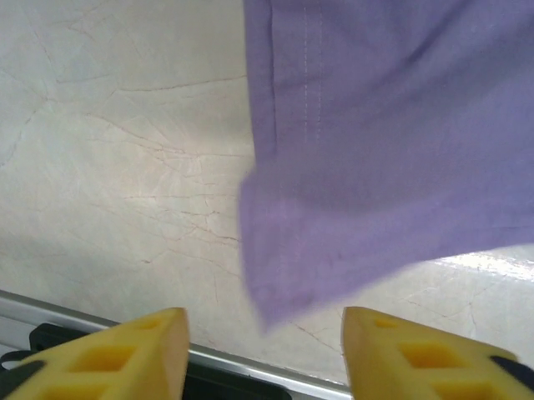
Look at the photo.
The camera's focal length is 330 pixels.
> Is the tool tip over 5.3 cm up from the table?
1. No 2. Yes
2
